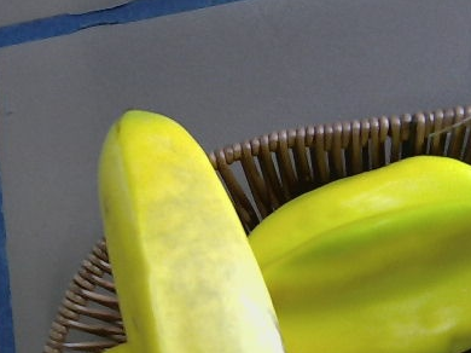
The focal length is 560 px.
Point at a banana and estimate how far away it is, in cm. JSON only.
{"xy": [198, 314], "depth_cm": 13.0}
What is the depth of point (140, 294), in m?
0.134
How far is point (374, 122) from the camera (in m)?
0.196
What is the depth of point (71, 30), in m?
0.266
